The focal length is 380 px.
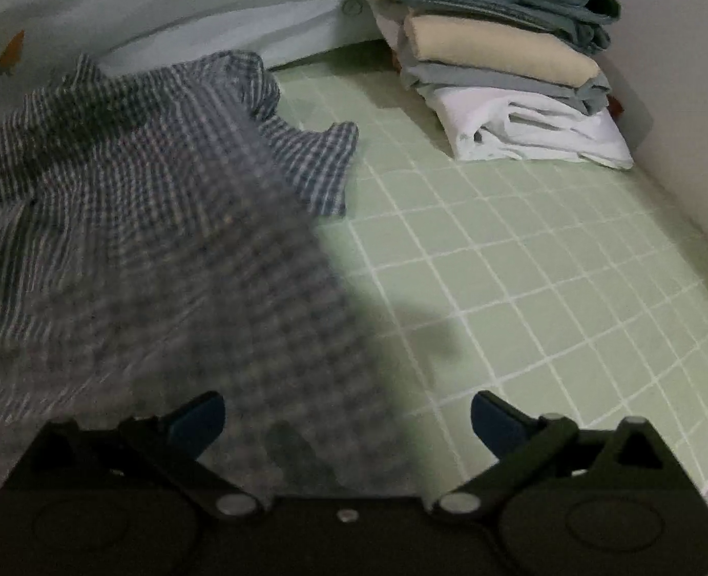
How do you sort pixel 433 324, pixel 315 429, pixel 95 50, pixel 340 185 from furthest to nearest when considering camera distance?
pixel 95 50 → pixel 340 185 → pixel 433 324 → pixel 315 429

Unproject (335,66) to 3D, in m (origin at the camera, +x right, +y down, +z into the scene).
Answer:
(-0.024, -0.301, 0.455)

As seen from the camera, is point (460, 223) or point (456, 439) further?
point (460, 223)

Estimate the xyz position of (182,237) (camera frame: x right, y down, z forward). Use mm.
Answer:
(-113, -34, 232)

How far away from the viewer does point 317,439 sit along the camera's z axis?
15.6cm

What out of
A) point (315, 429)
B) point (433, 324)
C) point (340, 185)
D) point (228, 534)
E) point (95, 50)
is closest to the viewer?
point (228, 534)

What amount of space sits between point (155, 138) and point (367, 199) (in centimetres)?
20.9

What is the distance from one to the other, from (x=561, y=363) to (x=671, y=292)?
0.151m

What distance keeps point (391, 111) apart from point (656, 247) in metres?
0.294

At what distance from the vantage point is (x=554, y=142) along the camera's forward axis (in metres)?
0.311

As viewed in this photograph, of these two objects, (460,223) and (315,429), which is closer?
(315,429)

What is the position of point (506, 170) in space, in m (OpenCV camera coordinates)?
(0.134, -0.105, 0.306)

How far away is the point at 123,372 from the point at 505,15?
362 millimetres

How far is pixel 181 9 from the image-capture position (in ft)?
1.105

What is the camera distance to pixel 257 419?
0.161 meters

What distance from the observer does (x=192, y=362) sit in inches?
7.03

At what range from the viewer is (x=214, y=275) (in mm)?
213

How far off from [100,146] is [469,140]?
0.352m

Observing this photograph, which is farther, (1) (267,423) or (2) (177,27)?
(2) (177,27)

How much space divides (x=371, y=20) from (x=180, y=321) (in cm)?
45.5

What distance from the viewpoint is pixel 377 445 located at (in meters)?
0.154

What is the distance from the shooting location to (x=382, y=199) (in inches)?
10.63

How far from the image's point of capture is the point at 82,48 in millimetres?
321
